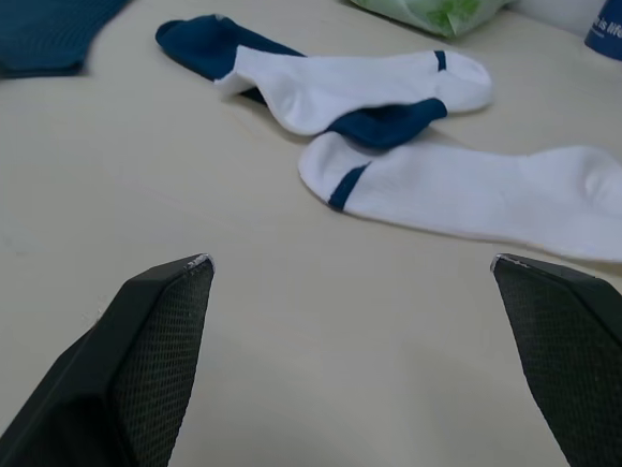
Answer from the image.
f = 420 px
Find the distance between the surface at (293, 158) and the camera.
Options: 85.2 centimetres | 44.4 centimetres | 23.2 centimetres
23.2 centimetres
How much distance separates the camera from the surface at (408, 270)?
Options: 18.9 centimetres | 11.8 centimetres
18.9 centimetres
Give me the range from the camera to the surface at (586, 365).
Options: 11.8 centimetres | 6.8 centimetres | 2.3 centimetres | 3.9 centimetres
6.8 centimetres
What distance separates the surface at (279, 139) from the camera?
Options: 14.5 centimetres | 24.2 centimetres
24.2 centimetres
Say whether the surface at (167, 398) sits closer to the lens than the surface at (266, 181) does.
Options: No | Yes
Yes
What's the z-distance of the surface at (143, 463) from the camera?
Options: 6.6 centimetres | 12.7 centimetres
6.6 centimetres
